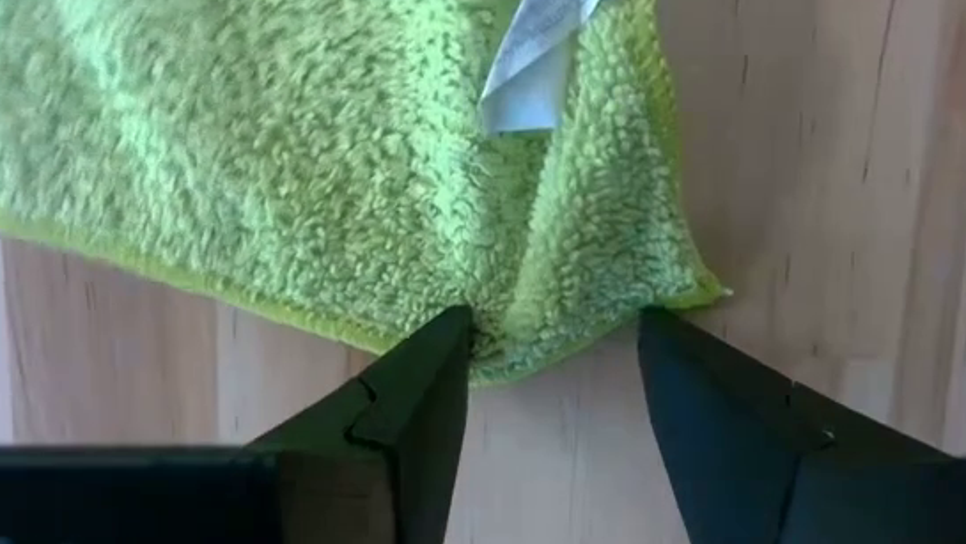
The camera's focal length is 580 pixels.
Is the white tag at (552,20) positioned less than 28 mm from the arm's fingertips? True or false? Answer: False
